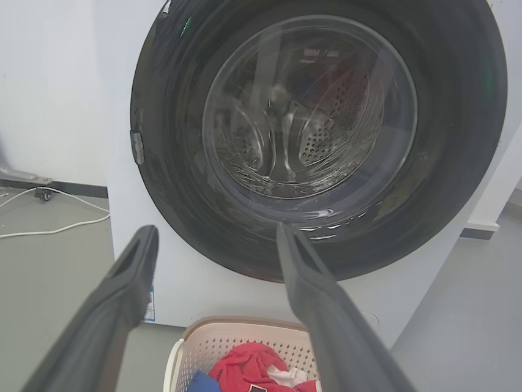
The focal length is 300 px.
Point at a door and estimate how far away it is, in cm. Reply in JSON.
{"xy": [185, 202], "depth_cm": 47.8}
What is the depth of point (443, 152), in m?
0.41
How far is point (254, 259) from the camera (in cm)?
51.1
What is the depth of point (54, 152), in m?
1.12
